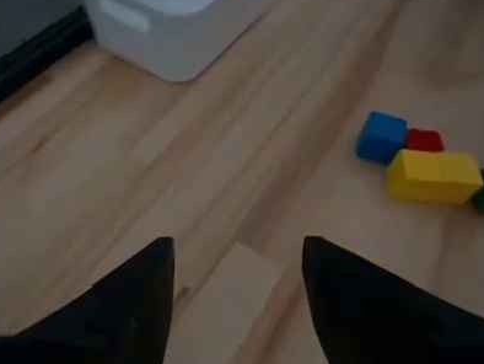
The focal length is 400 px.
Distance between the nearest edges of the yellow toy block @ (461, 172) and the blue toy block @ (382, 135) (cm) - 2.7 cm
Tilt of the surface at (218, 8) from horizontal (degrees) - 84°
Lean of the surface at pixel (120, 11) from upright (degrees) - 1°
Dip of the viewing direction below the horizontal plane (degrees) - 55°
